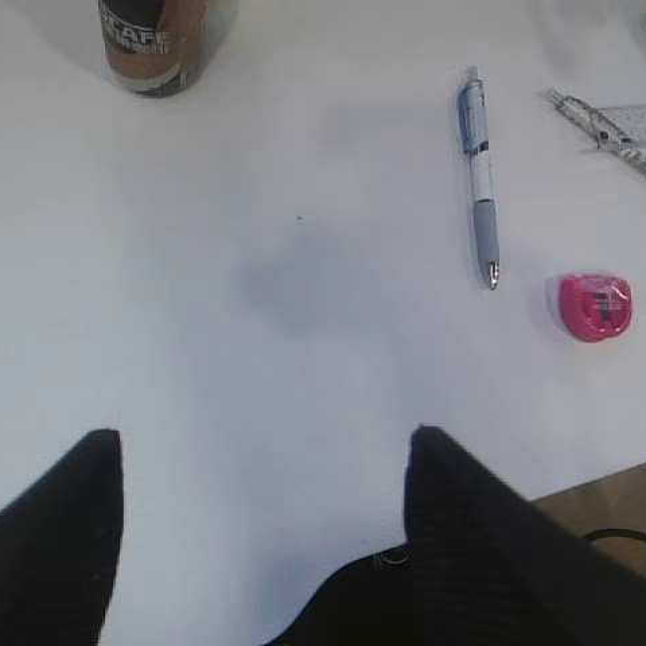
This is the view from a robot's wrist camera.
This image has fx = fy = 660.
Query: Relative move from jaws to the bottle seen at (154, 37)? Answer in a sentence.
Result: Move the gripper 55 millimeters to the left, 77 millimeters up and 272 millimeters forward.
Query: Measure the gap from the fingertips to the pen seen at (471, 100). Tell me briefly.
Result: Estimated at 368 millimeters.
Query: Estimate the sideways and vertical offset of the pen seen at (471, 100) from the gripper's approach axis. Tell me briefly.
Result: Move 135 millimeters to the right and 40 millimeters up.
